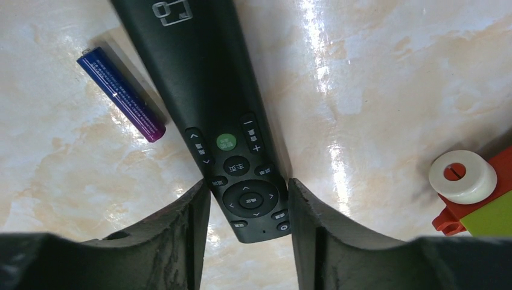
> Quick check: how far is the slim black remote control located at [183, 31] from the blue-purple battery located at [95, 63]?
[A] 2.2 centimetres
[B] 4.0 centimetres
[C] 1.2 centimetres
[B] 4.0 centimetres
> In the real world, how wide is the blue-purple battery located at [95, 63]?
1.0 centimetres
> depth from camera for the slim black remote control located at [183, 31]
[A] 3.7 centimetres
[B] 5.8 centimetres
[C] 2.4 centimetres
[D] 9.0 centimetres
[D] 9.0 centimetres
